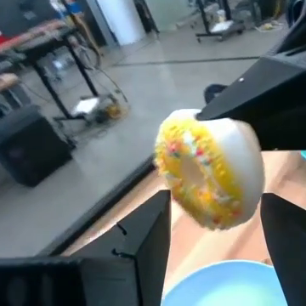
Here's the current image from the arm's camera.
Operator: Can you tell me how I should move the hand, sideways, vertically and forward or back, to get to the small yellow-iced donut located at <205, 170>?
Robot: 0.007 metres left; 0.020 metres up; 0.014 metres back.
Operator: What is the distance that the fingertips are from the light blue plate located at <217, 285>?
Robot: ~0.224 metres.
